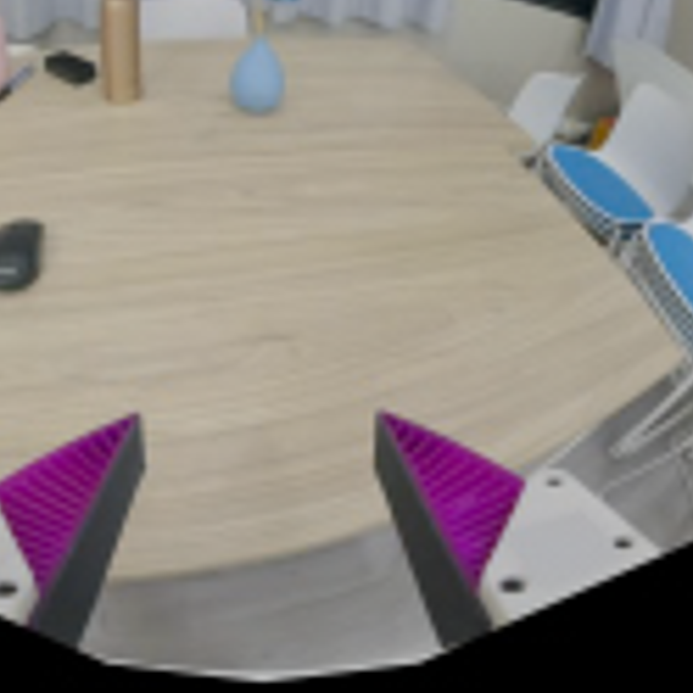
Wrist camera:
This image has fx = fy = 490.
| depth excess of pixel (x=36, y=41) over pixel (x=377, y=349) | 50.9 centimetres |
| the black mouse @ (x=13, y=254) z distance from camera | 38.5 centimetres |
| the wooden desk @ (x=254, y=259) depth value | 50.6 centimetres |
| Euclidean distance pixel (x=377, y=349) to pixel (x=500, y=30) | 187.4 centimetres |
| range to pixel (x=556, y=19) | 174.1 centimetres |
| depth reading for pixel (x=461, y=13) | 154.2 centimetres |
